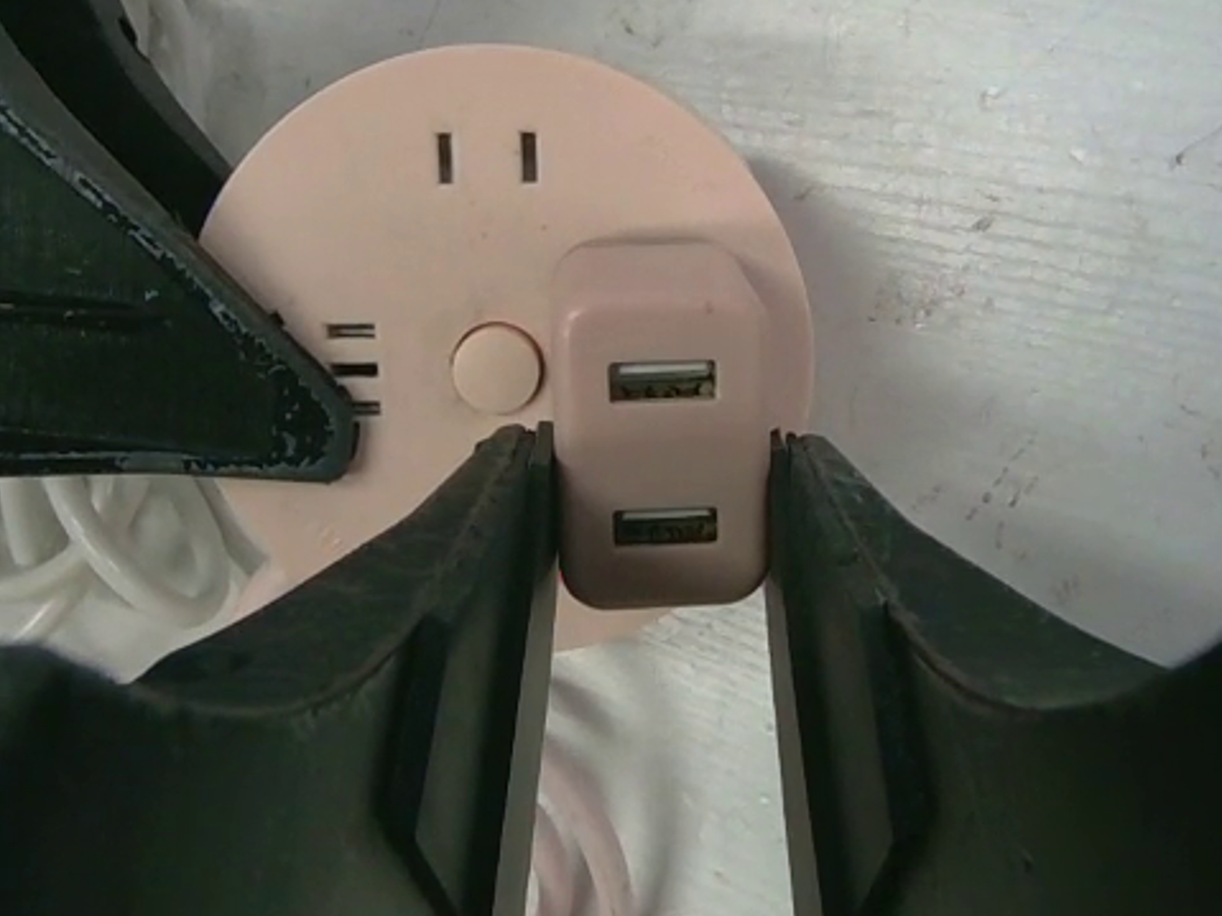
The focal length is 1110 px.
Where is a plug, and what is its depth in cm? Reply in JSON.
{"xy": [656, 355], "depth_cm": 13.6}
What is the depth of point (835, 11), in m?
0.227
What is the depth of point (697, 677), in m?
0.229
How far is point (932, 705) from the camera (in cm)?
6.4
